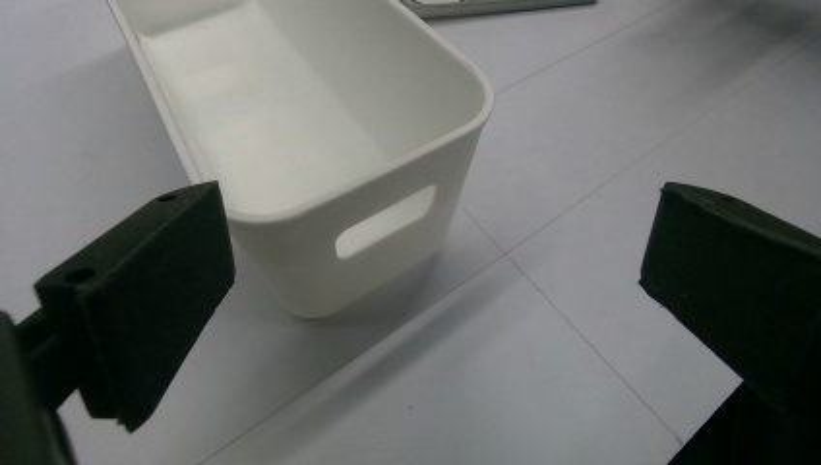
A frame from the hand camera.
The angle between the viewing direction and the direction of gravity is 31°.
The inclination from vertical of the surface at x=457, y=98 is 3°.
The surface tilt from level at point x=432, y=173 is 85°.
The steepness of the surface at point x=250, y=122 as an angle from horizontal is 1°.
